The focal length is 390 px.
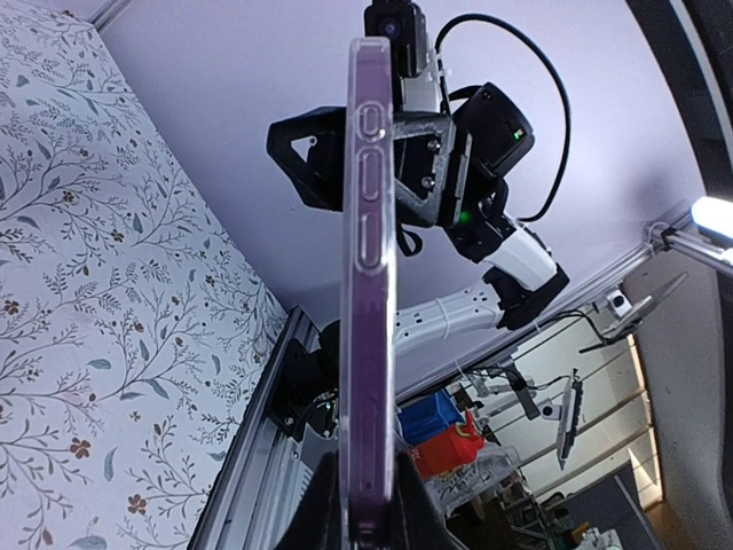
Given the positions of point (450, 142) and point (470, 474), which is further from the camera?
point (470, 474)

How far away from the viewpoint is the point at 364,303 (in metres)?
0.073

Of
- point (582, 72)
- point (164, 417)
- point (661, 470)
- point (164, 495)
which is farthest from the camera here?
point (661, 470)

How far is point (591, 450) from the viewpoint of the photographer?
4.335 m

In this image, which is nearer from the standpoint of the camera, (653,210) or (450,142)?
(450,142)

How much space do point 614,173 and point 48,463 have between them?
922 mm

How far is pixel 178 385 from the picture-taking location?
1.177ft

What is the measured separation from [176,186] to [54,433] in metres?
0.450

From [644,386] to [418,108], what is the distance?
5590 mm

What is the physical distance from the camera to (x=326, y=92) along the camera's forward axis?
0.622 meters

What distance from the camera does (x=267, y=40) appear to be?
0.593m

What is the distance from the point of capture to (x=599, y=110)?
0.620 meters

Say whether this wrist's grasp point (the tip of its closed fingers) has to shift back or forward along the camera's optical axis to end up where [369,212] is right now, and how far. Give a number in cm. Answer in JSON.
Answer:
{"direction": "back", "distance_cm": 1.7}

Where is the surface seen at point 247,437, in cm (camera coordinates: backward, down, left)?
(-40.9, 19.2, 13.2)

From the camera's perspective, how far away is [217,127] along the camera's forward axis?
63.8 cm

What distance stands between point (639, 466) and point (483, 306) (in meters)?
6.209

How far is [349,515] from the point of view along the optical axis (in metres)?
0.066

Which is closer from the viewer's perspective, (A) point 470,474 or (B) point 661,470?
(A) point 470,474

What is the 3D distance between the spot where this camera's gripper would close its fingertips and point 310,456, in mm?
453

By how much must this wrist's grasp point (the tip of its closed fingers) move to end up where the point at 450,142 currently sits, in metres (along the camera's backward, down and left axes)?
(-0.116, -0.124, -0.049)

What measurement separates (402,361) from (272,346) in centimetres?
31.0

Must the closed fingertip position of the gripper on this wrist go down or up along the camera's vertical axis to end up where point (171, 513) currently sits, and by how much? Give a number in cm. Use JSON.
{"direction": "down", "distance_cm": 15.1}

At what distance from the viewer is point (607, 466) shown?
13.769 ft

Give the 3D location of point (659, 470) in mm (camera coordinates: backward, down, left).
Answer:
(-4289, 3089, -4570)

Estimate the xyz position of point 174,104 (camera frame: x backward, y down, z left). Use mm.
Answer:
(-622, -306, 349)

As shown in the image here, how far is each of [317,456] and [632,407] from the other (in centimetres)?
543.5

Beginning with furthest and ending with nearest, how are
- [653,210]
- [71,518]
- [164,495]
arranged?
[653,210] → [164,495] → [71,518]
